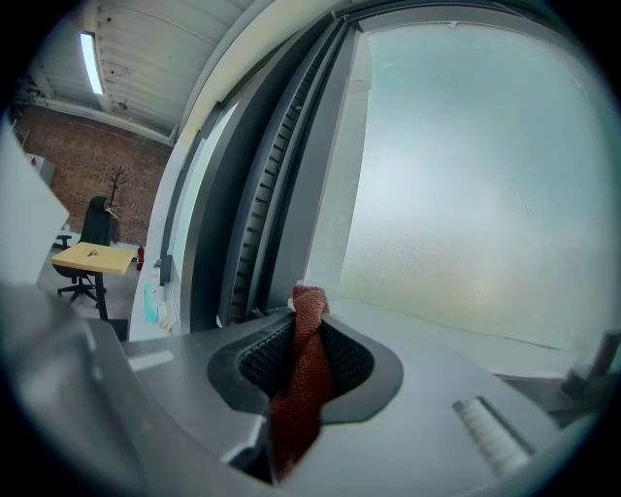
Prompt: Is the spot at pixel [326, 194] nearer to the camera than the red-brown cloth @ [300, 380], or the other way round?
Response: red-brown cloth @ [300, 380]

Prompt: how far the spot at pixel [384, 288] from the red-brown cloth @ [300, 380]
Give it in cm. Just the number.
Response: 10.6

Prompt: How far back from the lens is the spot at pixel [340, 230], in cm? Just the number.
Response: 16.7

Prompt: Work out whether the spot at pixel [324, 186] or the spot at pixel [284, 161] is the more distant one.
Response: spot at pixel [324, 186]

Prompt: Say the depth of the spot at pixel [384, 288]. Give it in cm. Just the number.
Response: 13.0

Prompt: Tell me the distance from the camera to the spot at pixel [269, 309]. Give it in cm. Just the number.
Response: 14.7

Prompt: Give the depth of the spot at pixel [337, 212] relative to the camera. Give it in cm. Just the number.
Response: 17.2

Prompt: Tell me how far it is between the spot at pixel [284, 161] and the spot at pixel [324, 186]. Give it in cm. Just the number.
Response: 6.5

